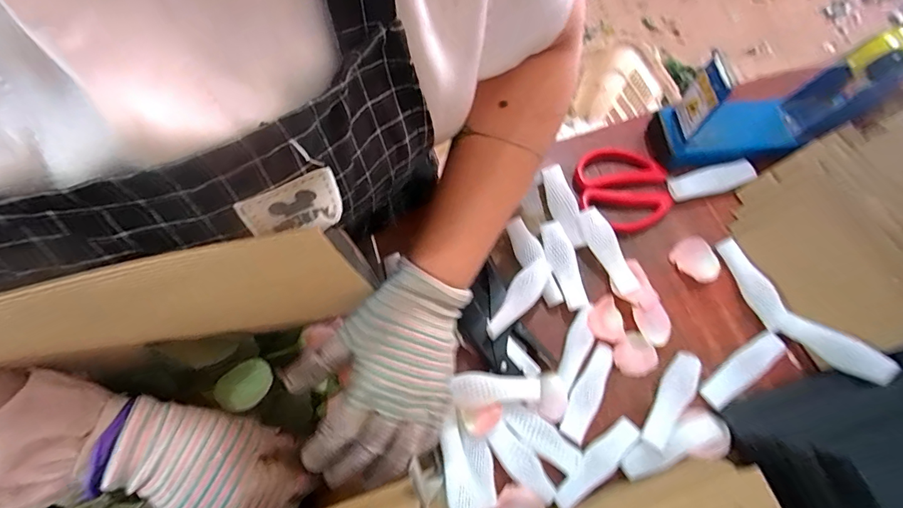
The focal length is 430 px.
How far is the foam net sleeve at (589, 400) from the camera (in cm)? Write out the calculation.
Edge pixels: (610, 347), (567, 436)
Actual size ≈ 8.7 cm
Apparent size = √((610 - 567)² + (436 - 347)²) = 99 px
Depth = focal length · actual size / apparent size = 430 · 8.7 / 99 = 37.8 cm
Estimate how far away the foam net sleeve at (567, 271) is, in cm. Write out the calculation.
Edge pixels: (546, 221), (582, 308)
Actual size ≈ 9.2 cm
Apparent size = √((582 - 546)² + (308 - 221)²) = 94 px
Depth = focal length · actual size / apparent size = 430 · 9.2 / 94 = 42.1 cm
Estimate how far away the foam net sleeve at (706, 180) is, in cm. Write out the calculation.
Edge pixels: (668, 190), (756, 170)
Actual size ≈ 9.4 cm
Apparent size = √((756 - 668)² + (190 - 170)²) = 90 px
Depth = focal length · actual size / apparent size = 430 · 9.4 / 90 = 44.9 cm
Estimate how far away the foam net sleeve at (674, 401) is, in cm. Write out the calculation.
Edge pixels: (696, 356), (647, 442)
Actual size ≈ 8.8 cm
Apparent size = √((696 - 647)² + (442 - 356)²) = 99 px
Depth = focal length · actual size / apparent size = 430 · 8.8 / 99 = 38.2 cm
